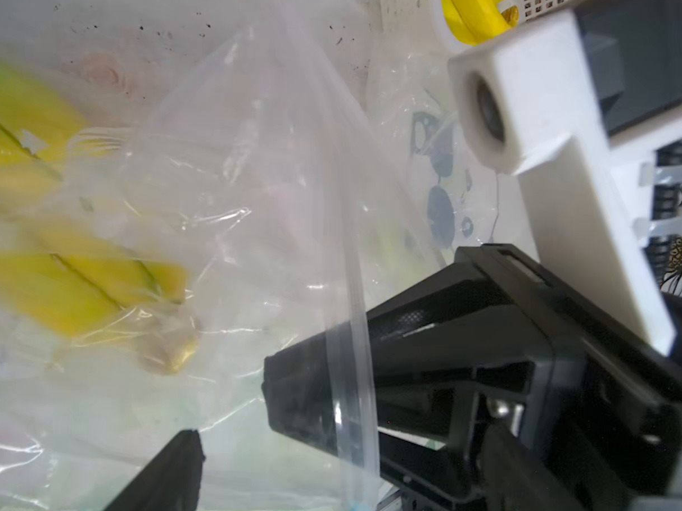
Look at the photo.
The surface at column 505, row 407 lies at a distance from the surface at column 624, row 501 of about 3.1 centimetres.
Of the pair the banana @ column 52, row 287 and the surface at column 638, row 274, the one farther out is the banana @ column 52, row 287.
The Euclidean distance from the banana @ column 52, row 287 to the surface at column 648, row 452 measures 30.8 centimetres.
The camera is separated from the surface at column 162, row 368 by 29.0 centimetres.
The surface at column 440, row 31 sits 31.4 centimetres from the camera.
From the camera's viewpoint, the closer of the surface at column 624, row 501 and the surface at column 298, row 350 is the surface at column 624, row 501.
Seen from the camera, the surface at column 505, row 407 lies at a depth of 10.9 centimetres.
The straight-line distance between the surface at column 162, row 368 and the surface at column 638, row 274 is 29.5 centimetres.
